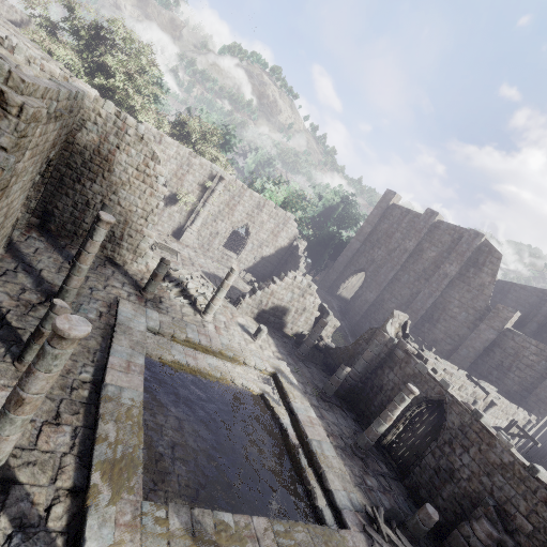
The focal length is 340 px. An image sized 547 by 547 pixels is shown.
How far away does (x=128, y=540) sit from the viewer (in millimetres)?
6965

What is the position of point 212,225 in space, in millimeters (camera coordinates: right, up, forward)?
(-5388, 4218, 29375)

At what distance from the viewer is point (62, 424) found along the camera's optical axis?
331 inches

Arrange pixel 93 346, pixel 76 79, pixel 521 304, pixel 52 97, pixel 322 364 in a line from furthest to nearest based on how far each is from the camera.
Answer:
pixel 521 304 > pixel 322 364 > pixel 76 79 > pixel 93 346 > pixel 52 97

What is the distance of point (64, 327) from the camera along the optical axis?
5444mm

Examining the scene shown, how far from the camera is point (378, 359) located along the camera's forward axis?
1995 centimetres

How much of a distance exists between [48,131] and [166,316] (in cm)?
867

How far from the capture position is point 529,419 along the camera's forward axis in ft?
77.2

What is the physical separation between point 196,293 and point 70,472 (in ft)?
41.9

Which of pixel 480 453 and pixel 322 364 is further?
pixel 322 364

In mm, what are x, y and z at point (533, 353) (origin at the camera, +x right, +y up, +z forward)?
(17772, -5478, 25112)

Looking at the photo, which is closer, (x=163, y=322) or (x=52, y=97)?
(x=52, y=97)

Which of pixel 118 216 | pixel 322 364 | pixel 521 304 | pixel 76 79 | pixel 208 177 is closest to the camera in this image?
pixel 76 79

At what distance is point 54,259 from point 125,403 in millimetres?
8508

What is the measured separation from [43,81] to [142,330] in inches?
354

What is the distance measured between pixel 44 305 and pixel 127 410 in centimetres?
543

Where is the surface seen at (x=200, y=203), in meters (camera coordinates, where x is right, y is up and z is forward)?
(-6.11, 5.80, 27.90)

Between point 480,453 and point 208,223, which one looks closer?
point 480,453

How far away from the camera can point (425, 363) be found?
60.8 ft

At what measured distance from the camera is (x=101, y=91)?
24.0 metres

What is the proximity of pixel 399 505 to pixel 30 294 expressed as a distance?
16.7m

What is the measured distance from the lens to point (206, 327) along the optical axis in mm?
17760

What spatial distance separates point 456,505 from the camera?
14619 millimetres
